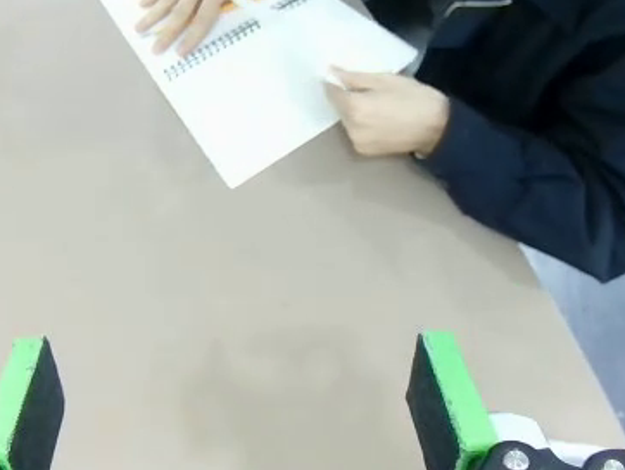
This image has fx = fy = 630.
Operator: Out of the point at (598, 73) and the point at (275, 220), which one is the farther away?
Robot: The point at (275, 220) is further.
Operator: What's the distance from my viewpoint to the point at (536, 374)?
Robot: 555 mm.
Operator: If I'm looking through this camera, how far away is the point at (233, 88)?
Robot: It's about 644 mm away.
